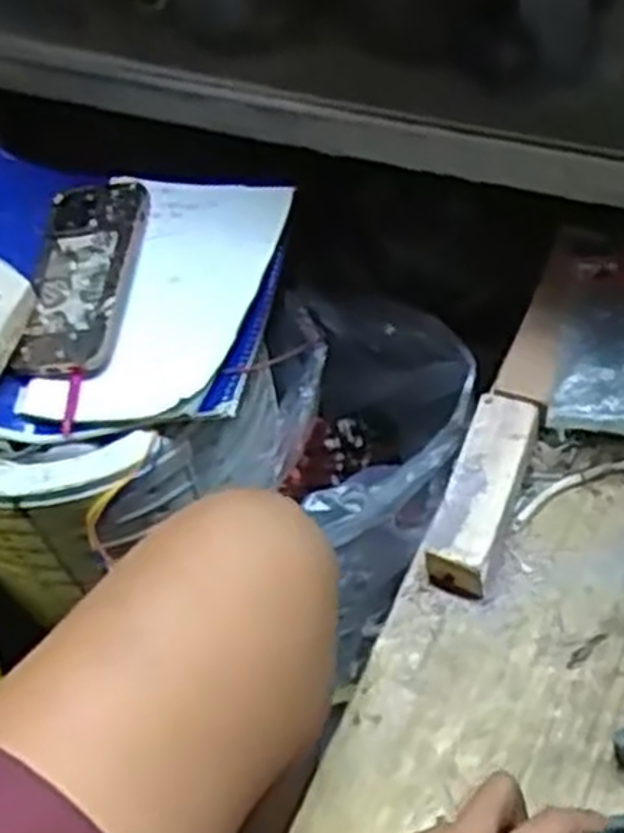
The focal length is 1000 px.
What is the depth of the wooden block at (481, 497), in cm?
64.1
